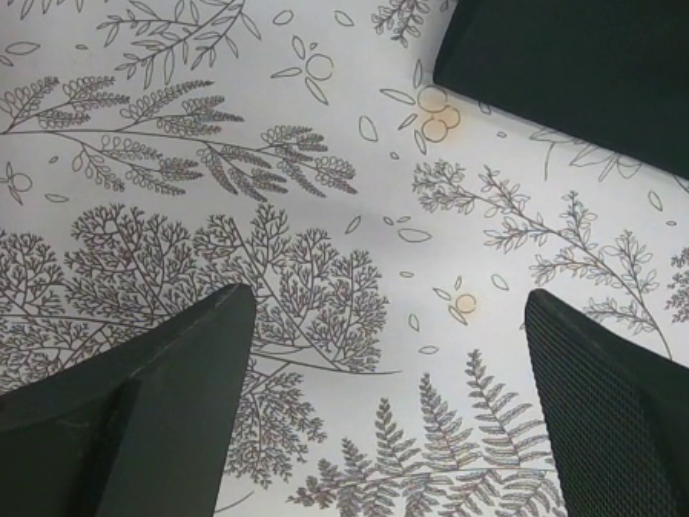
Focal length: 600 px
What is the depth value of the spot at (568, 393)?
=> Looks like 110 millimetres.
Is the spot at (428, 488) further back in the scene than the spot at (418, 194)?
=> Yes.
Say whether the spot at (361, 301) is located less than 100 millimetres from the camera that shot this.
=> No.
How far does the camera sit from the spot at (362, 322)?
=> The depth is 210 millimetres.
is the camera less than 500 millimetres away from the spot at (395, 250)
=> Yes.
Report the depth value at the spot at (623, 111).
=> About 191 millimetres from the camera.
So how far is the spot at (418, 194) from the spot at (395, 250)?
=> My estimate is 21 millimetres.
